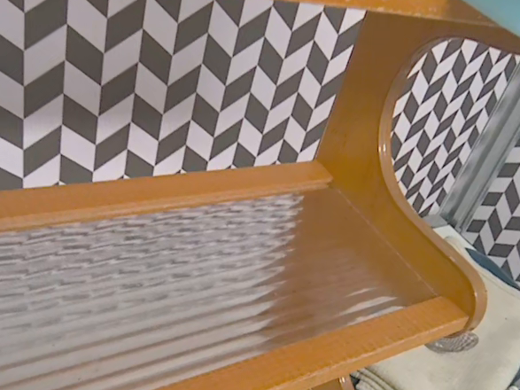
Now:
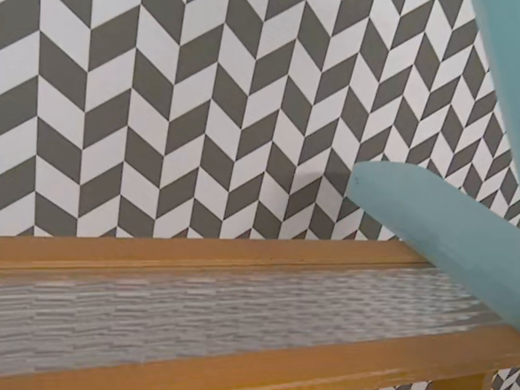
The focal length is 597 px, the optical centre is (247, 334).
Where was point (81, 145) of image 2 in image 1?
out of view
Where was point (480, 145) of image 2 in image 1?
out of view
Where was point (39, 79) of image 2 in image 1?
out of view
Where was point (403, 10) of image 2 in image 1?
out of view
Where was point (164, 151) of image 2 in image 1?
out of view
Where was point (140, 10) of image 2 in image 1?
out of view
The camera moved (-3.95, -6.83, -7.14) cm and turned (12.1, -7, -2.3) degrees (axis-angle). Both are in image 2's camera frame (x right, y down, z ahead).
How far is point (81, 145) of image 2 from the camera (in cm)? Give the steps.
In image 1: out of view, so can't triangulate
Depth by eye ≈ 33.5 cm
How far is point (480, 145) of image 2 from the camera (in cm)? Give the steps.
In image 1: out of view, so can't triangulate
Depth by eye ≈ 49.3 cm
